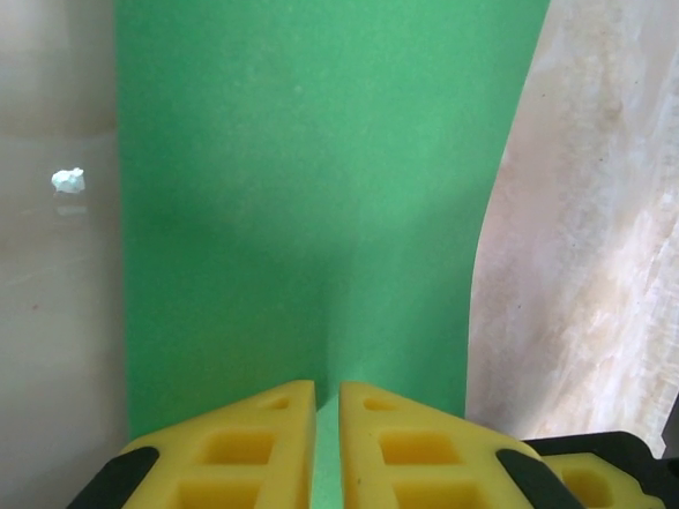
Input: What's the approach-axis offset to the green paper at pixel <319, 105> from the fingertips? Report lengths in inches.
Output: 0.8 in
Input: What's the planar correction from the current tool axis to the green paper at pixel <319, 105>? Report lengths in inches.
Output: left 0.1 in; up 2.2 in
